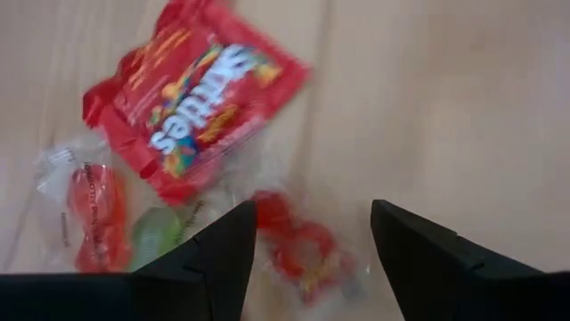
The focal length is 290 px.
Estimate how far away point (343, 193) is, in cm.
11.7
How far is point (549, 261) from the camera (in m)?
0.109
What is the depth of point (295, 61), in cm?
12.6
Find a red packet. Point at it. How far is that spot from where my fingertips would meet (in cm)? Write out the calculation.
Where the fingertips would meet: pixel (316, 211), depth: about 10.9 cm
Red packet: pixel (200, 86), depth: about 11.7 cm
Forward = object depth - fingertip depth = 11.7 - 10.9 = 0.8 cm
Right of the fingertips: about -4.6 cm
Down from the fingertips: about -4.9 cm
Distance = sqrt(forward^2 + right^2 + down^2) = sqrt(0.8^2 + (-4.6)^2 + (-4.9)^2) = 6.8 cm
